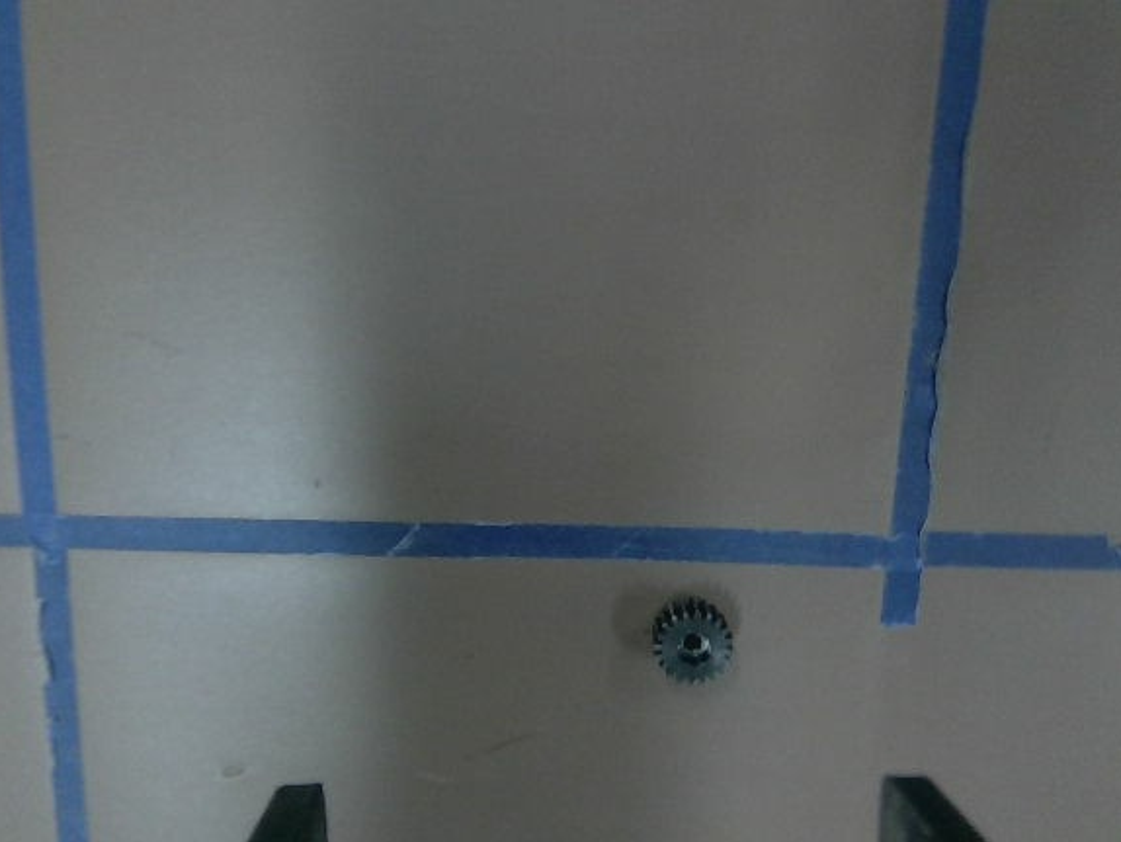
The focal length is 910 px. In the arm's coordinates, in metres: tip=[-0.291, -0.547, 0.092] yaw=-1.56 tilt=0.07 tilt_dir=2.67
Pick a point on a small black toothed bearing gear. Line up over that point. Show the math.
Small black toothed bearing gear: pixel (692, 643)
Spot straight below the gripper: (583, 613)
Gap right in the picture ≈ 0.030 m
Gap up in the picture ≈ -0.007 m
Picture right, in the arm's axes = (cos(yaw), sin(yaw)) = (cos(-1.56), sin(-1.56)) = (0.011, -1.000)
Picture up, in the arm's axes = (-sin(yaw), cos(yaw)) = (1.000, 0.011)
Move = gap right × picture right + gap up × picture up = 0.030 × (0.011, -1.000) + (-0.007) × (1.000, 0.011) = (-0.007, -0.030) m
New position = tip + move = (-0.291, -0.547) + (-0.007, -0.030) = (-0.298, -0.577) m
Length of the move = √((-0.007)² + (-0.030)²) = 0.031 m
Lined up before the move (within 0.02 m)? 0.031 ≥ 0.02, so no
